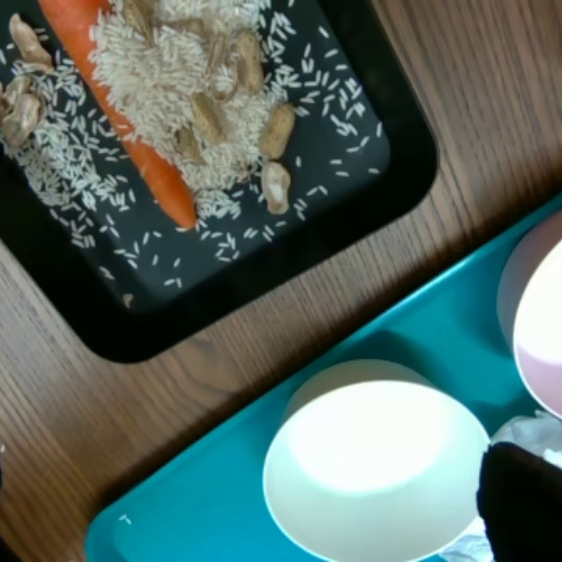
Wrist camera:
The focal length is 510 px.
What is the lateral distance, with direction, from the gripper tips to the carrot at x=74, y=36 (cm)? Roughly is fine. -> 7 centimeters left, roughly.
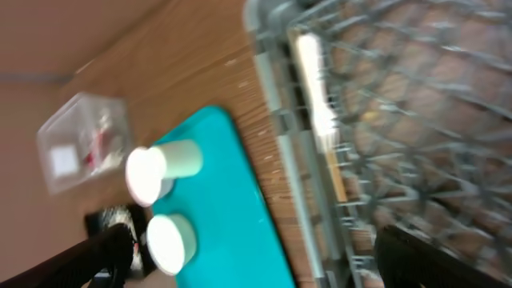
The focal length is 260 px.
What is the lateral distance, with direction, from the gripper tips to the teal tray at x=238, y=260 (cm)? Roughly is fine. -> 3 centimeters left, roughly.
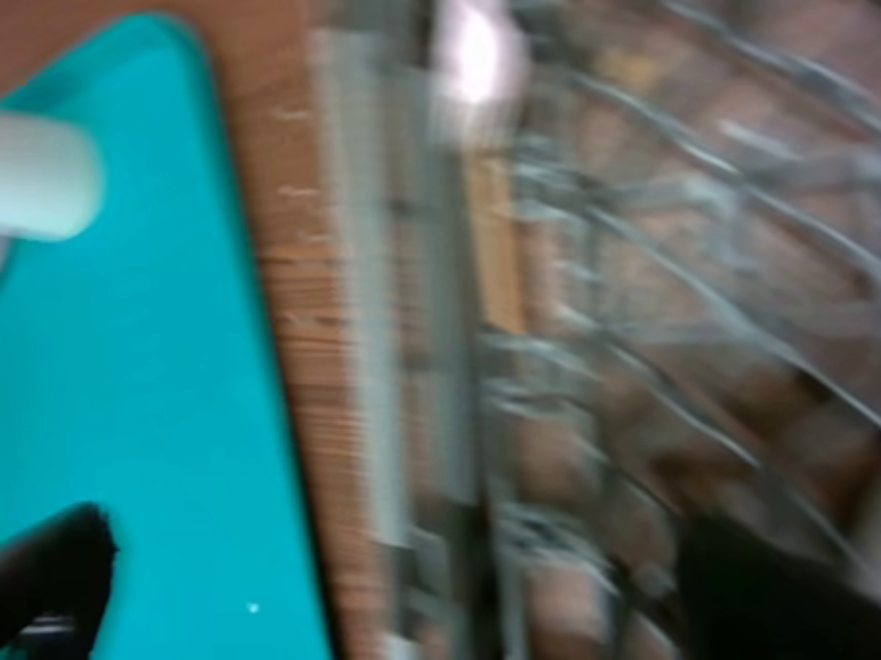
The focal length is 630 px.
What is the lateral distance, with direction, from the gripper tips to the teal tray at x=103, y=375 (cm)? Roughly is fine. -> 19 centimeters left, roughly.
